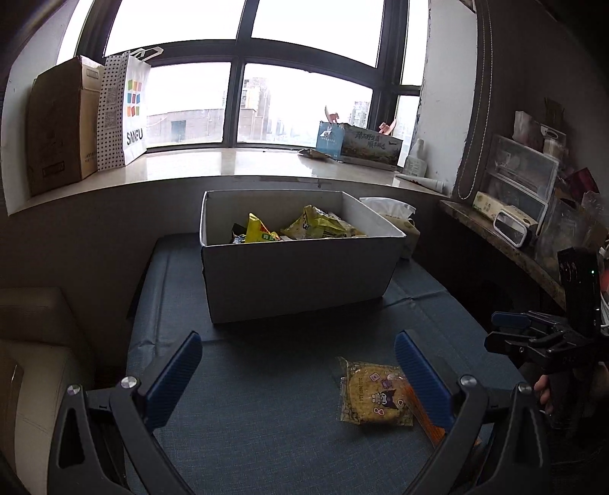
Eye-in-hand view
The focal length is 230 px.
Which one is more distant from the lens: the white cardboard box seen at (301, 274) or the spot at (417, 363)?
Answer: white cardboard box seen at (301, 274)
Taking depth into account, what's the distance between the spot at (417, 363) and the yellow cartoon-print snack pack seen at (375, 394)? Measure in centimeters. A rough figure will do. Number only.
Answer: 17
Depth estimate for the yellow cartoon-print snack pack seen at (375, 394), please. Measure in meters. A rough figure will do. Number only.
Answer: 0.22
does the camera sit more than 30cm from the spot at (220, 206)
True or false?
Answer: True
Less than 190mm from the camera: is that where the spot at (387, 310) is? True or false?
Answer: False
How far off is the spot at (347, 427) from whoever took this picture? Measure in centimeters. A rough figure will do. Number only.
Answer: 20
